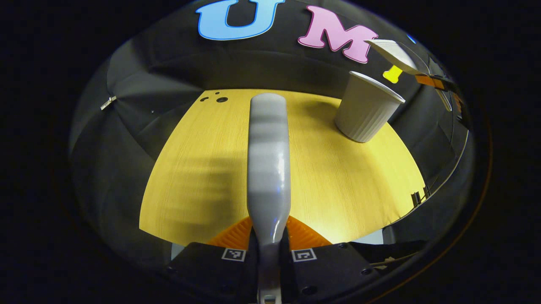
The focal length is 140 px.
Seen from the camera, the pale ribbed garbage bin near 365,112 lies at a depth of 13.0 inches.
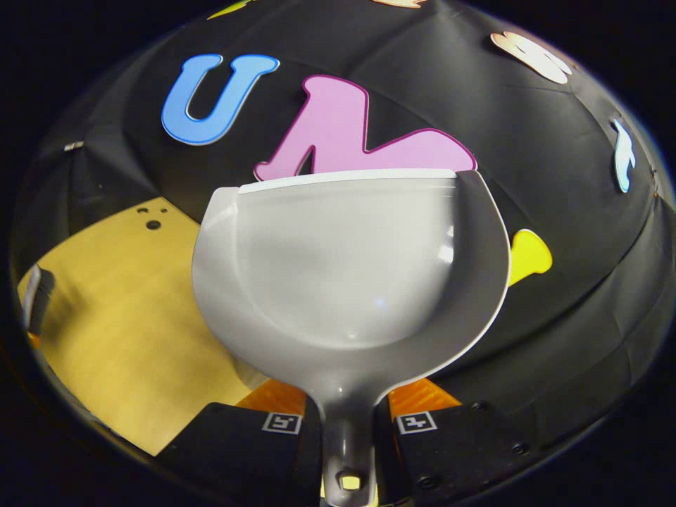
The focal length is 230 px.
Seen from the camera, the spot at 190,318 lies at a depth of 13.4 inches.
